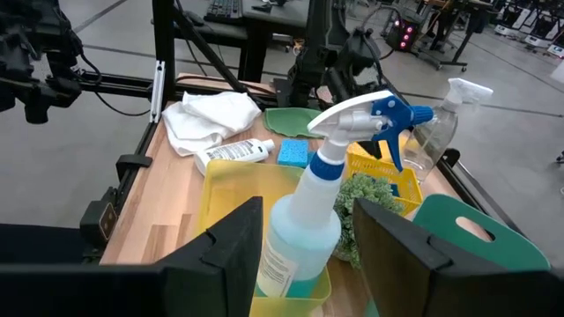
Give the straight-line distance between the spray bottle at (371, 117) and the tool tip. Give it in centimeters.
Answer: 16.5
